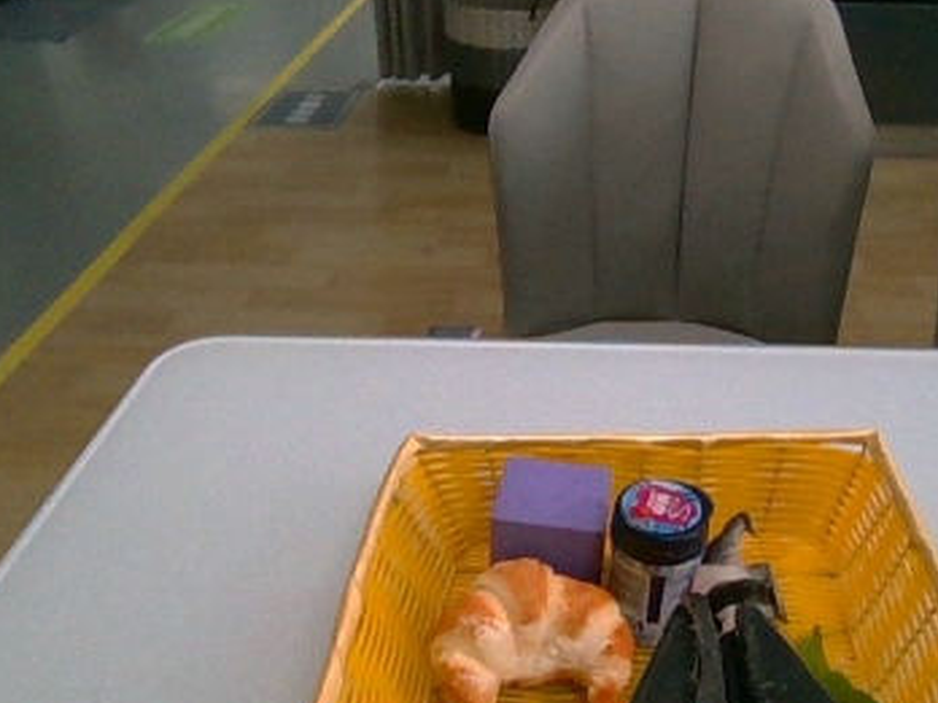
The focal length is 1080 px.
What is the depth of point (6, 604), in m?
0.602
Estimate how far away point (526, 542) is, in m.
0.549
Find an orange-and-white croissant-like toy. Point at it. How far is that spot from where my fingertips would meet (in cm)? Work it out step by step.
Where the fingertips would meet: at (707, 639), depth ≈ 10.2 cm
Orange-and-white croissant-like toy: at (526, 626), depth ≈ 51.3 cm
Ahead = object depth - fingertip depth = 51.3 - 10.2 = 41.1 cm
Right of the fingertips ≈ -5.0 cm
Down from the fingertips ≈ 8.0 cm
Distance = sqrt(ahead^2 + right^2 + down^2) = sqrt(41.1^2 + (-5.0)^2 + 8.0^2) = 42.2 cm
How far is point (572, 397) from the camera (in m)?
0.800
